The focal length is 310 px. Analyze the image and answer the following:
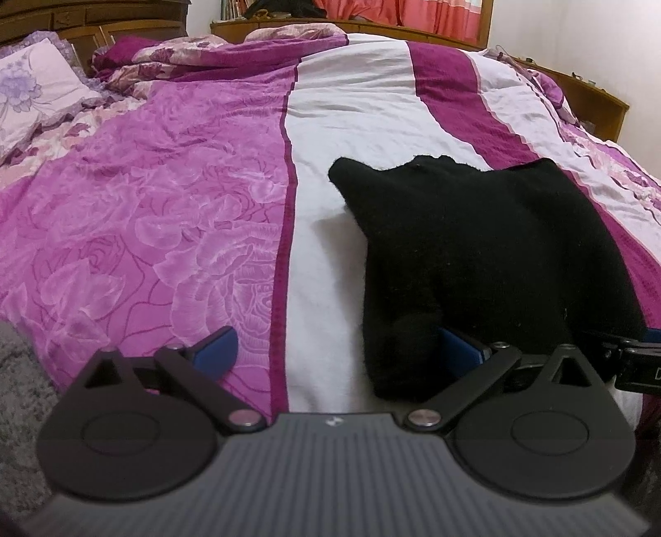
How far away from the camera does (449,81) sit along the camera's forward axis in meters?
0.652

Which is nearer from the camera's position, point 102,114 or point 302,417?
point 302,417

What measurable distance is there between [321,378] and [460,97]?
0.750 metres

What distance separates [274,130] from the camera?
427mm

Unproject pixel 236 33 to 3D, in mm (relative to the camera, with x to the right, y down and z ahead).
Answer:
(-810, -1798, 1934)

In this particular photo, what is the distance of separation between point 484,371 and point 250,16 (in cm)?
287.4

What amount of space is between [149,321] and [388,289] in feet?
0.445

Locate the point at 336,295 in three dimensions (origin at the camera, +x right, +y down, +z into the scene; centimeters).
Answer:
(0.0, 2.5, 18.6)

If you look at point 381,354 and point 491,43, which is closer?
point 381,354

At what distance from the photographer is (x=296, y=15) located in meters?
1.921

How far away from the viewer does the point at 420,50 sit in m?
0.660

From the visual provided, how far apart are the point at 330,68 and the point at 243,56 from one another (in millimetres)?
265

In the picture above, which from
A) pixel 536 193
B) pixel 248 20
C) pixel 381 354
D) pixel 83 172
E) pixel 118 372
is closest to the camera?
pixel 118 372

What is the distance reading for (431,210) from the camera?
173 millimetres

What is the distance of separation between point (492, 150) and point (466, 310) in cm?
41.5

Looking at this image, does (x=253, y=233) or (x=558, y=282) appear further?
(x=253, y=233)

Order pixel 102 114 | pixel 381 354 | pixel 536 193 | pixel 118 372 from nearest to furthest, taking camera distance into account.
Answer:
1. pixel 118 372
2. pixel 381 354
3. pixel 536 193
4. pixel 102 114

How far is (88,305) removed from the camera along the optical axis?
0.148 meters

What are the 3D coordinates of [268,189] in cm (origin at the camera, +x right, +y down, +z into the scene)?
(-6.3, -6.0, 27.6)

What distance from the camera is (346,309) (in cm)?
17.8

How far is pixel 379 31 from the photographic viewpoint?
1953 millimetres

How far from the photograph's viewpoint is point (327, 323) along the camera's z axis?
17.0 centimetres

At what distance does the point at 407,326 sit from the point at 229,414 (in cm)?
9.7
